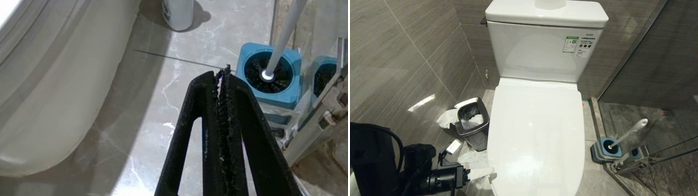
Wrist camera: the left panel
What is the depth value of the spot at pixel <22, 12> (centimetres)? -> Its depth is about 34.4 centimetres.
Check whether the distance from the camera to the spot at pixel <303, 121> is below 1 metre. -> Yep
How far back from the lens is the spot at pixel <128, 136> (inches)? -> It's about 28.2 inches away.
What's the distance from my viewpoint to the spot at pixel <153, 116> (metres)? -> Estimated at 0.729 metres.
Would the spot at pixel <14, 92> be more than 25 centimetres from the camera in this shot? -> Yep
